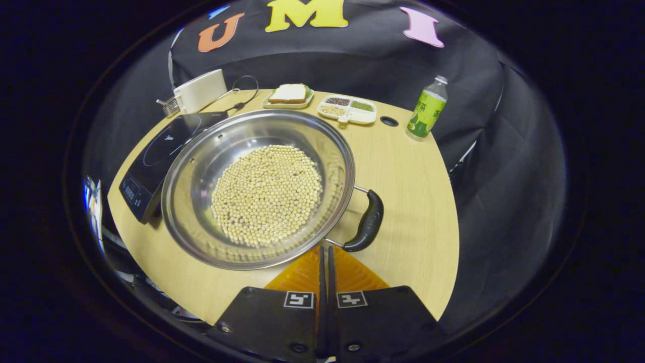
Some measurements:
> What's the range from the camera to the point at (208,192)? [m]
Its depth is about 0.213 m.
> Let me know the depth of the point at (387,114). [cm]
Somewhere near 43.9 cm.
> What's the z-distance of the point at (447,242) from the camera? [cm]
Somewhere near 20.2 cm.
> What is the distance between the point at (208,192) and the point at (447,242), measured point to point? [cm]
It's about 41.0 cm.
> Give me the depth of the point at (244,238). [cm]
That's 18.2 cm.
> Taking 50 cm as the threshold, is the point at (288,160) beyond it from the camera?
no
